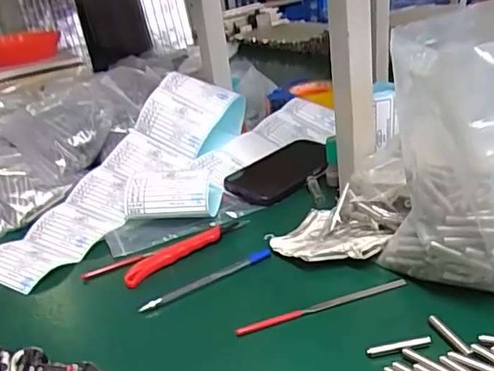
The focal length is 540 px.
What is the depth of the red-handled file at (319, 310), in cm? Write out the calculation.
Edge pixels: (235, 333), (406, 281)
Real size across the line of sight ≈ 15.2 cm
Size in the image = √((406 - 235)² + (333 - 281)²) = 179 px
Distance = focal length · real size / size in the image = 540 · 15.2 / 179 = 45.9 cm
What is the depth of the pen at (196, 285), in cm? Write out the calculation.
Edge pixels: (138, 312), (271, 250)
Real size across the line of sight ≈ 14.0 cm
Size in the image = √((271 - 138)² + (312 - 250)²) = 147 px
Distance = focal length · real size / size in the image = 540 · 14.0 / 147 = 51.4 cm
